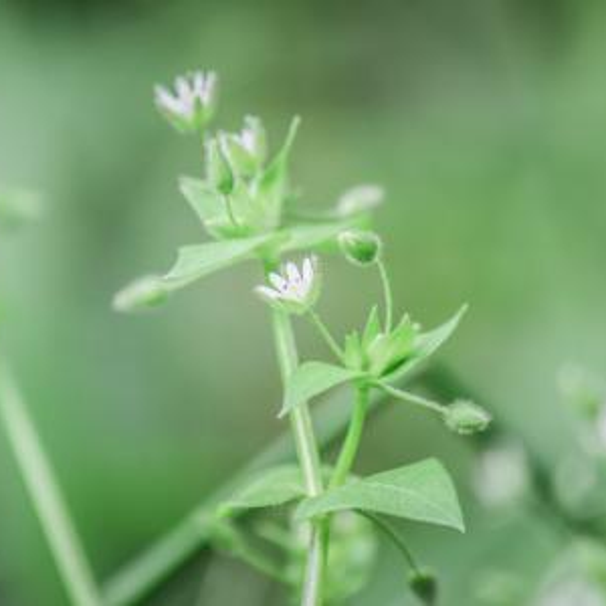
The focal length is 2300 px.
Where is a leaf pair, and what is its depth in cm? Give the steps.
Location: (360, 493)
Endpoints: (229, 497), (457, 497)
Apparent span = 457 − 229 = 228 px
True span ≈ 3.0 cm
Distance = focal length × true span / apparent span = 2300 × 3.0 / 228 = 30.3 cm
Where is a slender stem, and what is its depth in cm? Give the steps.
Location: (352, 437)
Endpoints: (334, 487), (366, 386)
Apparent span = √((366 − 334)² + (487 − 386)²) = 106 px
True span ≈ 1.4 cm
Distance = focal length × true span / apparent span = 2300 × 1.4 / 106 = 30.4 cm
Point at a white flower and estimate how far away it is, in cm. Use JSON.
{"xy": [293, 287], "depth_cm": 31.2}
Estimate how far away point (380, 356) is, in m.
0.314
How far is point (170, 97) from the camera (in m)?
0.337
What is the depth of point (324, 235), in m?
0.325
